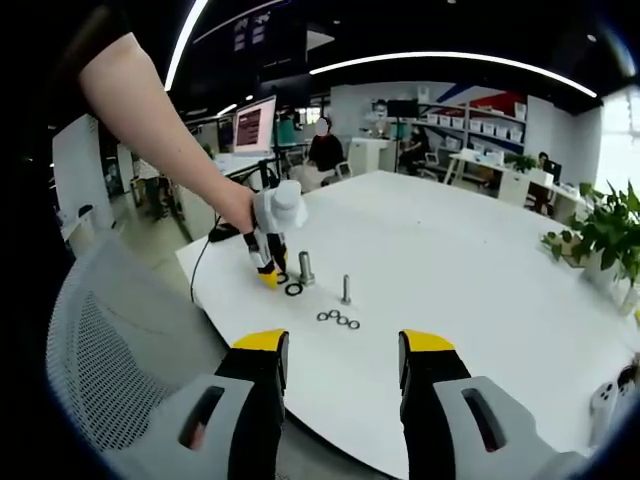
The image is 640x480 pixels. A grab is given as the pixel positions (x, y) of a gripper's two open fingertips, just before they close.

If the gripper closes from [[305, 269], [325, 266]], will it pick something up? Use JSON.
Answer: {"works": false, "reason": "finger_hits_object"}

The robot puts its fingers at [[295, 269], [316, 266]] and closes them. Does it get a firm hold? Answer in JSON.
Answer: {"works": true}

